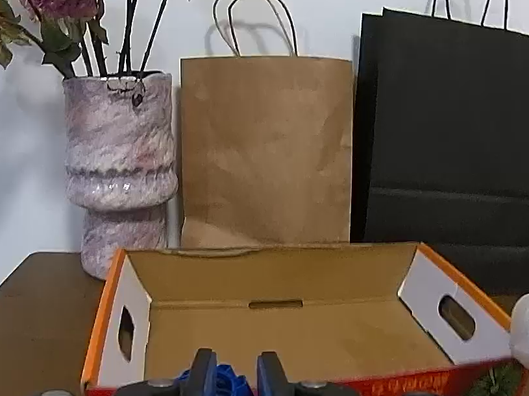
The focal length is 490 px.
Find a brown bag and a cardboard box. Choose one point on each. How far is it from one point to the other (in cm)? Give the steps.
Brown bag: at (264, 124), depth ≈ 55.6 cm
Cardboard box: at (383, 320), depth ≈ 50.3 cm
Gap across the image ≈ 25.5 cm
Depth gap = 55.6 - 50.3 = 5.3 cm
Distance = √(gap across the image² + depth gap²) = √(25.5² + 5.3²) = 26.0 cm
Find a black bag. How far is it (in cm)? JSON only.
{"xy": [459, 109], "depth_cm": 49.8}
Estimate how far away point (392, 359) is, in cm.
43.8
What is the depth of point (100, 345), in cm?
32.7
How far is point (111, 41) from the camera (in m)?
0.575
